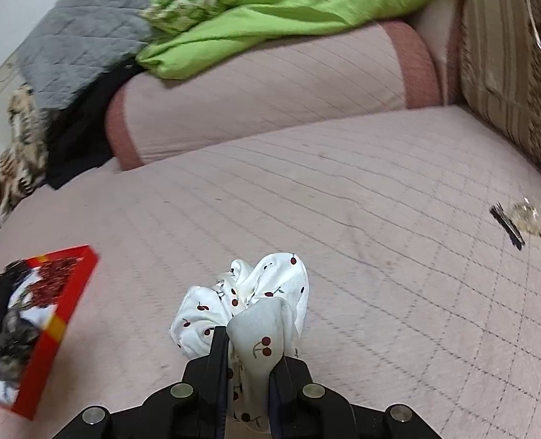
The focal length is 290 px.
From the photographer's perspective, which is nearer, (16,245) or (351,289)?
(351,289)

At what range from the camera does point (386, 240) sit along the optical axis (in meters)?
0.28

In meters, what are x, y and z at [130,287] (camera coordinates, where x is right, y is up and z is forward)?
(-0.169, -0.080, 0.312)

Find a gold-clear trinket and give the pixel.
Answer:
(530, 218)

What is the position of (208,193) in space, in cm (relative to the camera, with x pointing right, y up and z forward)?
(-9.2, 4.1, 42.6)

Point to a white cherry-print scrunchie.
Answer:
(247, 307)

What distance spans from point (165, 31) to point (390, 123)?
0.58 m

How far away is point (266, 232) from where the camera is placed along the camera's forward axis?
32.9 centimetres

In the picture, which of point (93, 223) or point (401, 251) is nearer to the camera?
point (401, 251)

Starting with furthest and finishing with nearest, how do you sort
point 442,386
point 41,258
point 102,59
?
point 102,59 → point 41,258 → point 442,386

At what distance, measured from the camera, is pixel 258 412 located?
86 mm

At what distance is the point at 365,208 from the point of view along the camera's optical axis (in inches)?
12.55

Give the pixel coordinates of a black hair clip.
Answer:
(507, 225)

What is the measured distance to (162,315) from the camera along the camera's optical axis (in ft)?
0.88

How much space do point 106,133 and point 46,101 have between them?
0.913 ft

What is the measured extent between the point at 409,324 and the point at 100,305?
338mm

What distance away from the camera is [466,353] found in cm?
16.3

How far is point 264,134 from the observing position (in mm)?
558

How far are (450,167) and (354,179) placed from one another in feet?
0.48

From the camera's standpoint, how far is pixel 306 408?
0.07m
